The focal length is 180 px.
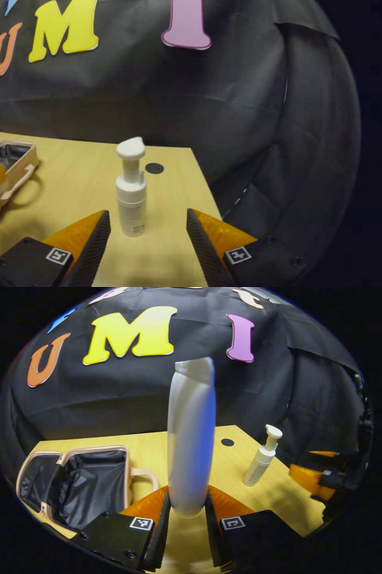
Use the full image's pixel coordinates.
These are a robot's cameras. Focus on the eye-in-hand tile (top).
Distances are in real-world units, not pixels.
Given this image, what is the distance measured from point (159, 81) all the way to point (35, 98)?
0.52 meters

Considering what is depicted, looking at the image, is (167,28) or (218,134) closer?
(167,28)

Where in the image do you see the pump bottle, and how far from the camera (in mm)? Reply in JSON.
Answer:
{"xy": [131, 190], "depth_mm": 218}

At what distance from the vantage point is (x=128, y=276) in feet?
0.68

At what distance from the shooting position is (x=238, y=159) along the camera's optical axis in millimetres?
813

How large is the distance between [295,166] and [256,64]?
48.9 centimetres

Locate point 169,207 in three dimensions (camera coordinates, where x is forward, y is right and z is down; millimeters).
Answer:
(400, -45, 169)

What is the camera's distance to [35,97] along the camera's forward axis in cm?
50.9

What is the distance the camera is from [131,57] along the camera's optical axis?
532mm

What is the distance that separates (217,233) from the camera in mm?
106

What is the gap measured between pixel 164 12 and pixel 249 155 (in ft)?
2.43

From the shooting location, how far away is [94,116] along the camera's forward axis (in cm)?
60.8

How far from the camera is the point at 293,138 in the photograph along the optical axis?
2.288 feet

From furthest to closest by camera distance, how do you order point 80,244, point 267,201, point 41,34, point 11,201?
point 267,201
point 41,34
point 11,201
point 80,244

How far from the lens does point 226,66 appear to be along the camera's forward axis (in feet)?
2.03

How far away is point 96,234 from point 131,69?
1.972 ft

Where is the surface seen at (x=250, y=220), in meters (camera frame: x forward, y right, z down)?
(0.861, 0.347, 0.454)

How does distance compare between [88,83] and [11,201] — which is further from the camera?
[88,83]
